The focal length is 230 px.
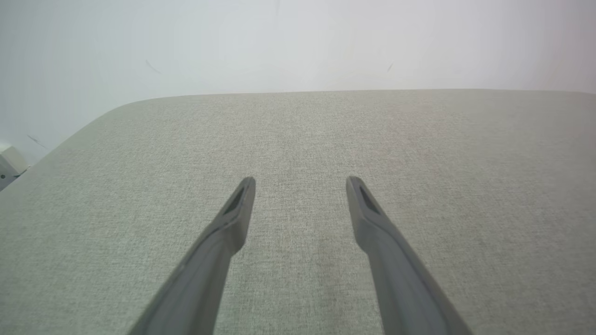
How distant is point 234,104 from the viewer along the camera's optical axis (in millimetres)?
356

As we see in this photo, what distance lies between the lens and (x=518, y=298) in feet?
0.45

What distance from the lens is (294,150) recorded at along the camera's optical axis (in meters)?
0.25

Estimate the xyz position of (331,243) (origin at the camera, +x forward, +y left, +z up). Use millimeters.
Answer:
(168, -25, -49)

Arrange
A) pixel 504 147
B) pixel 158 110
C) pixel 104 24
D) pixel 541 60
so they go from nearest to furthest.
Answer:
pixel 504 147
pixel 158 110
pixel 104 24
pixel 541 60

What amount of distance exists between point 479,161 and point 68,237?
0.39 m

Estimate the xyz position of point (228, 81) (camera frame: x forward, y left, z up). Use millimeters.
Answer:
(571, 178, 248)

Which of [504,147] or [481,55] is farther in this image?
[481,55]

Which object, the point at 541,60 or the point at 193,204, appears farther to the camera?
the point at 541,60

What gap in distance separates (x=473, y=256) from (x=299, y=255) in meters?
0.13

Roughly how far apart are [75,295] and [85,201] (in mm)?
96

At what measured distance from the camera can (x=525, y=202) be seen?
18.8cm

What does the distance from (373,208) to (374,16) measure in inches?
22.56

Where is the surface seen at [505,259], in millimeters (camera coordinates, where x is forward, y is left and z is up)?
(155, -151, -59)

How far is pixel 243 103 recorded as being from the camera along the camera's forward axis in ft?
1.18

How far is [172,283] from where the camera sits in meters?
0.06

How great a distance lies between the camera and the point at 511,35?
19.94 inches

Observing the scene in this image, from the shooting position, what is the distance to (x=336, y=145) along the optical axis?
9.93 inches

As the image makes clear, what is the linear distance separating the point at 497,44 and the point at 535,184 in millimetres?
536

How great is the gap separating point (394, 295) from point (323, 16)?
587mm

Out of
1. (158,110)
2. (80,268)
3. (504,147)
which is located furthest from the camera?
(158,110)

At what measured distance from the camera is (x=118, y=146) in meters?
0.27

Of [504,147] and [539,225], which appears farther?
[504,147]
